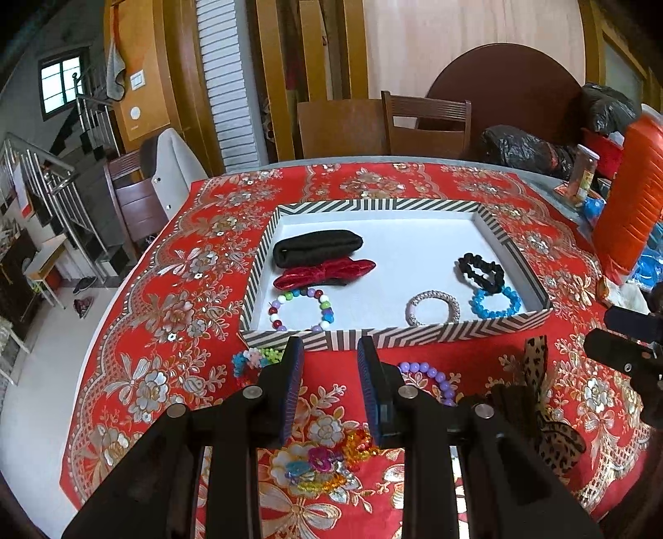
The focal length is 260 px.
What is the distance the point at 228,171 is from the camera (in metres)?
1.11

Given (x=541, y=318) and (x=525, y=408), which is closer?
(x=525, y=408)

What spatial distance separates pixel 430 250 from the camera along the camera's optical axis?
329 mm

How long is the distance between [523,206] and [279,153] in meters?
1.01

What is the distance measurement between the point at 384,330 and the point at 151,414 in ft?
0.82

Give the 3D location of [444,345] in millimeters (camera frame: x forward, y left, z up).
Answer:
(229, -111, -66)

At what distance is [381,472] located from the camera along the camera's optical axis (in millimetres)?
153

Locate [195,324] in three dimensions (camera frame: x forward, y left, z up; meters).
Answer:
(0.270, 0.162, -0.054)

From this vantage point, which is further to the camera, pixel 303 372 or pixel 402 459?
pixel 303 372

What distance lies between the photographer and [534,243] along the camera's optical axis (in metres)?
0.34

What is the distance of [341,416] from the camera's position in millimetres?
191

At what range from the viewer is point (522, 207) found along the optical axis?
42.0cm

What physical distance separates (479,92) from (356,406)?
131.9 cm

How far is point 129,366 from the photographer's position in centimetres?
22.4

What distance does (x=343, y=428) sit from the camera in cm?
18.3

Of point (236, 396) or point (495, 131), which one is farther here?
point (495, 131)

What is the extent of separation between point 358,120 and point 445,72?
52.4 centimetres
